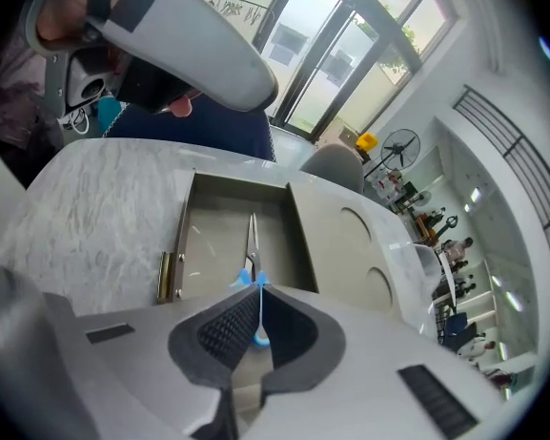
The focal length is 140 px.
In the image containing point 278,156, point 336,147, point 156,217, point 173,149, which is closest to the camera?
point 156,217

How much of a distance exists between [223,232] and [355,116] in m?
3.219

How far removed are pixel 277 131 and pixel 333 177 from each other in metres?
2.099

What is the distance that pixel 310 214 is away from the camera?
0.184m

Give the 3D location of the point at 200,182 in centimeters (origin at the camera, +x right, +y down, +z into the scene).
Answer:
(-9.1, -4.6, 15.9)

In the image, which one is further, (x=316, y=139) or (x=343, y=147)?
(x=316, y=139)

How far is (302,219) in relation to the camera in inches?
6.81

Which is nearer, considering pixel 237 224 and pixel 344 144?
pixel 237 224

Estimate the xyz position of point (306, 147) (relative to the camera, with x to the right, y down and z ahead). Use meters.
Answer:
(0.550, -1.232, 2.272)

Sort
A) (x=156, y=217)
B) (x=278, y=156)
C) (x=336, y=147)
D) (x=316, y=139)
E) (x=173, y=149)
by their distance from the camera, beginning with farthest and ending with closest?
1. (x=316, y=139)
2. (x=278, y=156)
3. (x=336, y=147)
4. (x=173, y=149)
5. (x=156, y=217)

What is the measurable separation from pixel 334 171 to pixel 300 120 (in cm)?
229.2

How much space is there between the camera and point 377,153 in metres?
2.408

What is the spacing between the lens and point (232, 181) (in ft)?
0.556

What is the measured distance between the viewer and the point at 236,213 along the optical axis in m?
0.184

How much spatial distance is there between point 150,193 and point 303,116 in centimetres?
267.5

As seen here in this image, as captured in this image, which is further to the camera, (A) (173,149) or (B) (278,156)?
(B) (278,156)

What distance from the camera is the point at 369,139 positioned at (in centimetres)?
218.8

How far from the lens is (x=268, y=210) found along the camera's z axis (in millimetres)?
207

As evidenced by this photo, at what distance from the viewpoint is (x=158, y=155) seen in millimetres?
179

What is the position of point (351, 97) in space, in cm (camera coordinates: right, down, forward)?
(135.0, -206.9, 185.5)

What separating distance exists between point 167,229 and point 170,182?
0.074m

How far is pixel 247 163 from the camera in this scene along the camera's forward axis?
264 millimetres

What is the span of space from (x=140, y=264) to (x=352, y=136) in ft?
9.160
